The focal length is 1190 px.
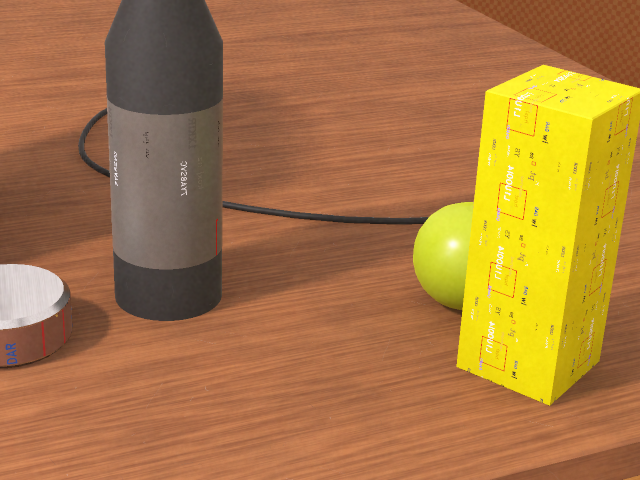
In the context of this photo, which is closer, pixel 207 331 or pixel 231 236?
pixel 207 331

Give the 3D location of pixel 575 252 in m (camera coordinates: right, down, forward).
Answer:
(0.150, 0.007, 0.699)

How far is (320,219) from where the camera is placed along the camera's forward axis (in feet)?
3.186

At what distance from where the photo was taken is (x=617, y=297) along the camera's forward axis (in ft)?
2.872

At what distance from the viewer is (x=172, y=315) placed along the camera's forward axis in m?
0.817

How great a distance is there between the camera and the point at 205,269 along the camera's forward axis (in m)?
0.815

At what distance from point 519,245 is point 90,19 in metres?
0.900

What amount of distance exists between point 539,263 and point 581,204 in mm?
48

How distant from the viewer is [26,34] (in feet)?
4.610

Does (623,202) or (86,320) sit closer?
(623,202)

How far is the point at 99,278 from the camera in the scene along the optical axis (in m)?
0.870

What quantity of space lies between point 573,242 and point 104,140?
554 millimetres

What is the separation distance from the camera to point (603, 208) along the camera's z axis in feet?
2.341

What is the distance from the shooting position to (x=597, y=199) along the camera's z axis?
2.301 ft

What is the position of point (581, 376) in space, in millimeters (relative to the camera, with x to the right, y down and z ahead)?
(170, 89, 773)

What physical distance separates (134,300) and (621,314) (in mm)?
345
